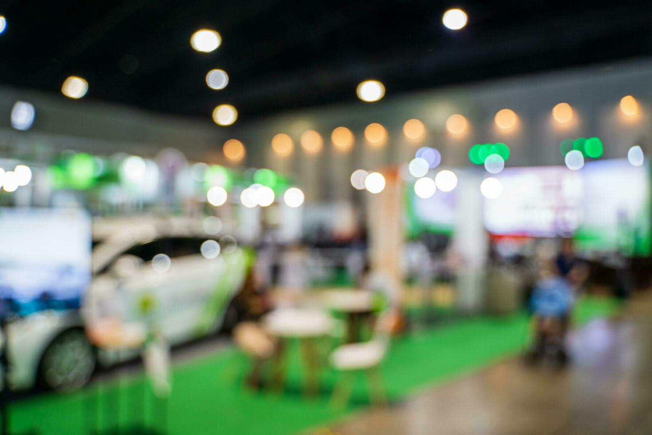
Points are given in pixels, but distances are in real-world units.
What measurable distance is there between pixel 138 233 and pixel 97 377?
1344mm

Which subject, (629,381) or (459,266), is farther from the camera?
(459,266)

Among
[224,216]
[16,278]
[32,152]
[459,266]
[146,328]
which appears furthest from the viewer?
[224,216]

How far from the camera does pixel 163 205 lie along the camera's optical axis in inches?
279

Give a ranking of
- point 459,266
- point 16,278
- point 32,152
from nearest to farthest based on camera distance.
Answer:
point 16,278
point 32,152
point 459,266

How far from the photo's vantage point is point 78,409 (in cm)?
393

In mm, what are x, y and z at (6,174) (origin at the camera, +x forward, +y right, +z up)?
(2363, -1475, 200)

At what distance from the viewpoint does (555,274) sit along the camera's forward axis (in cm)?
579

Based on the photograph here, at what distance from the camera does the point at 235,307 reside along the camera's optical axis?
6082mm

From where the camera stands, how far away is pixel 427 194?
31.2ft

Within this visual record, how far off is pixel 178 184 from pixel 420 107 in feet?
19.2

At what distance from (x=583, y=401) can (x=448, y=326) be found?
9.71ft

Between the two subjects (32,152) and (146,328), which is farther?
(146,328)

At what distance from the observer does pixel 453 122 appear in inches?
379

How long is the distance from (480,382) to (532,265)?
4.73m

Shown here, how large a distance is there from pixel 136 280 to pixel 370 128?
24.2 feet

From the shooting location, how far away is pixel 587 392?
452 cm

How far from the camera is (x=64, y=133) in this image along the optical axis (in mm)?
9461

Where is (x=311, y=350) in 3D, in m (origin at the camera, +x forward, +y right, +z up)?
(4.55, -0.13, -1.18)

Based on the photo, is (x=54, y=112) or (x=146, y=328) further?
(x=54, y=112)

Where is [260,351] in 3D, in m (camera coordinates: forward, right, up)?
(4.30, -0.55, -1.13)

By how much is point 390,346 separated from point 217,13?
4197 millimetres

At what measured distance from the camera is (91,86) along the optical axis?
8492mm
